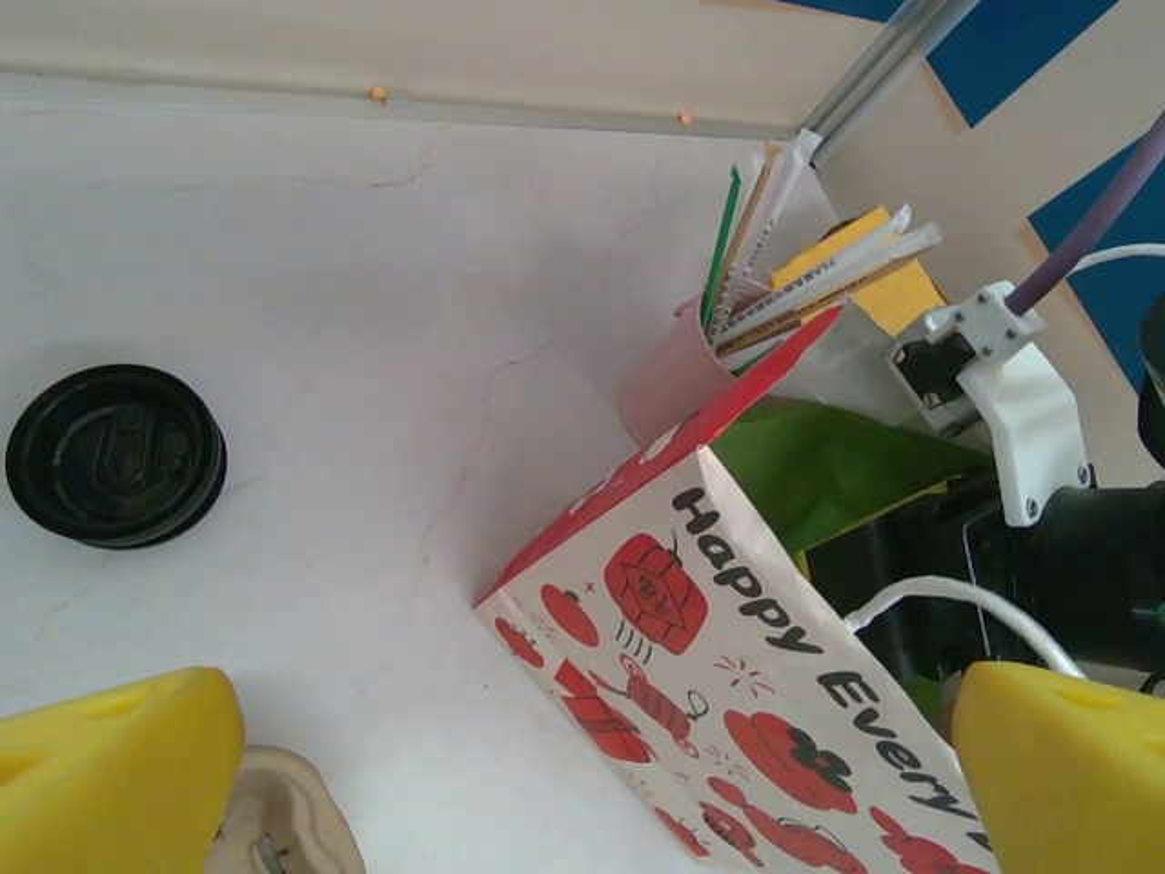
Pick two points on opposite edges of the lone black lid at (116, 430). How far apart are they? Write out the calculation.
Actual span: about 9.1 cm
Edges: (116, 365), (116, 548)
Span in the image = 548 - 365 = 183 px
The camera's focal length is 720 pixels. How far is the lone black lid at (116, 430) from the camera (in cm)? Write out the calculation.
Depth = focal length * actual span / span in the image = 720 * 9.1 / 183 = 35.8 cm
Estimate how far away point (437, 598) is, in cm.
42.8
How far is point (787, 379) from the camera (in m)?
0.32
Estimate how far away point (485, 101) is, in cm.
64.2
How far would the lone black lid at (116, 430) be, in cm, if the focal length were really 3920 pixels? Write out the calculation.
Depth = focal length * actual span / span in the image = 3920 * 9.1 / 183 = 194.9 cm
